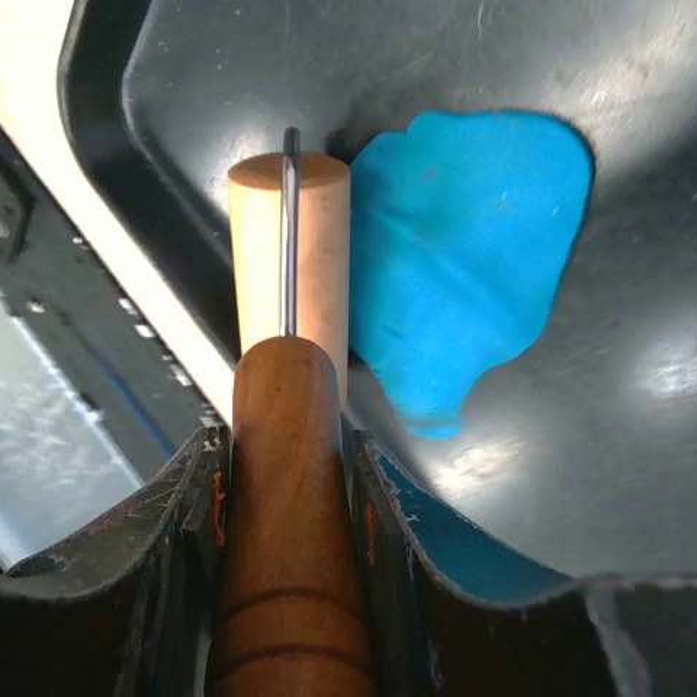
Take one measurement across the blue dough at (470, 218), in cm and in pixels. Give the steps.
True span: about 9.6 cm
Edges: (468, 393), (472, 114)
Apparent span = sqrt((472 - 468)^2 + (393 - 114)^2) = 279 px
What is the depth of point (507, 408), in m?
0.225
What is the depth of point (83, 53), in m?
0.255
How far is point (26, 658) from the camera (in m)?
0.031
